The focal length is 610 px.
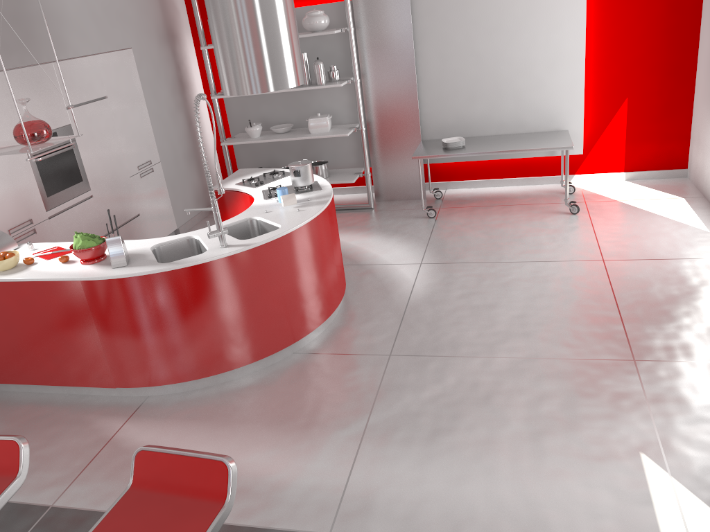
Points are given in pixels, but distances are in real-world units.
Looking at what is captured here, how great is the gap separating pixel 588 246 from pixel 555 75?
6.65 feet

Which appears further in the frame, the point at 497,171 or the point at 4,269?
the point at 497,171

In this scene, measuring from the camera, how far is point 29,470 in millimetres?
3447

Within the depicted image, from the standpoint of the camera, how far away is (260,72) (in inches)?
175

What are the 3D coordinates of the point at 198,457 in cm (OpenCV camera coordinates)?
(-52, 64, 206)

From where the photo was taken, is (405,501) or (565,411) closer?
(405,501)

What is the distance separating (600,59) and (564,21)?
64cm

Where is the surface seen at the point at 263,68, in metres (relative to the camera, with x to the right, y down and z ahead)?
(-0.66, -1.42, 4.42)

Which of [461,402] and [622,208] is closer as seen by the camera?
[461,402]

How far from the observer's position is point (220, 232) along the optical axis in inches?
149

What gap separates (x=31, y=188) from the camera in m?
4.88

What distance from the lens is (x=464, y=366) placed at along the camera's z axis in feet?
12.7

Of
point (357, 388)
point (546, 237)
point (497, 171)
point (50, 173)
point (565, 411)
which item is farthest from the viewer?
point (497, 171)

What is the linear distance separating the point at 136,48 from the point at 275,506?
5053 millimetres

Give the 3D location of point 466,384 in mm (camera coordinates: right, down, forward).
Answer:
(667, 713, 3685)

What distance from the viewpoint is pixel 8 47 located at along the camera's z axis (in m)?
4.68

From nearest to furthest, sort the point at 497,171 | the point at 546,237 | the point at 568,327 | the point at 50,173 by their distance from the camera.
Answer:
the point at 568,327 < the point at 50,173 < the point at 546,237 < the point at 497,171

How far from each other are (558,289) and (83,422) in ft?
11.2

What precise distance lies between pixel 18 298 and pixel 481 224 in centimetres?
412

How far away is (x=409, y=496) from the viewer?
292 cm

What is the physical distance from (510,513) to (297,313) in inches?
77.1

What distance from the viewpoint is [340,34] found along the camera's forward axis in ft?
21.7

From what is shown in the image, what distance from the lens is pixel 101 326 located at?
12.4ft
